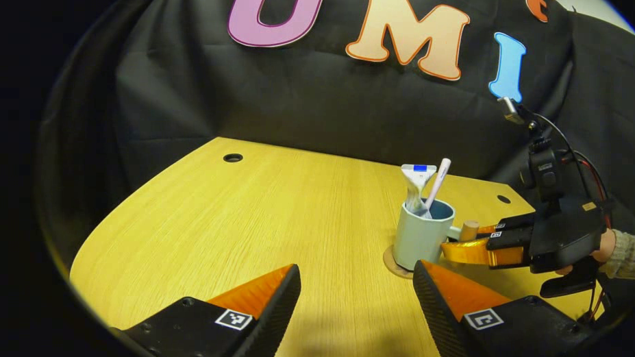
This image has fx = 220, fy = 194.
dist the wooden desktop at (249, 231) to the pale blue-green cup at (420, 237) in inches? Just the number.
10.1
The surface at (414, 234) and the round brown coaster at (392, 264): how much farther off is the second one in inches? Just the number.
1.6
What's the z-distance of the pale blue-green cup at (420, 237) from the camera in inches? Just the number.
9.6
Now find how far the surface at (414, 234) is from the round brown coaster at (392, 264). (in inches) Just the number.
3.1
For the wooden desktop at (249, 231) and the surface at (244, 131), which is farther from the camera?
surface at (244, 131)
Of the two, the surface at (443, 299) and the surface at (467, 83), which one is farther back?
surface at (467, 83)
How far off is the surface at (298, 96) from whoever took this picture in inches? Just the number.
22.8
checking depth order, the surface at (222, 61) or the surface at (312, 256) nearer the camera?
surface at (312, 256)
